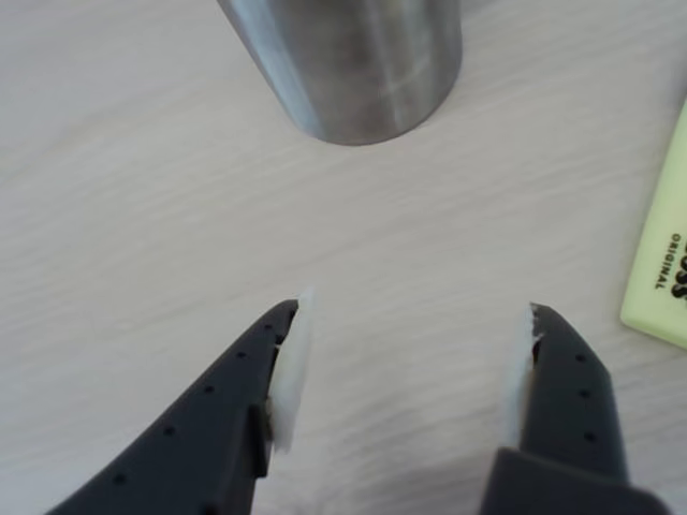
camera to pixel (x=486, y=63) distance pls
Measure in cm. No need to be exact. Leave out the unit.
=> 19
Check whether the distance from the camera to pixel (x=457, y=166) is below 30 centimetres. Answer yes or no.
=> yes
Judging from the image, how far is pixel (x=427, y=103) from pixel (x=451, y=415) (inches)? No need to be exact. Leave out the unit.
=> 6
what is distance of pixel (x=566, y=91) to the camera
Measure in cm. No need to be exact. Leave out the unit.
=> 17
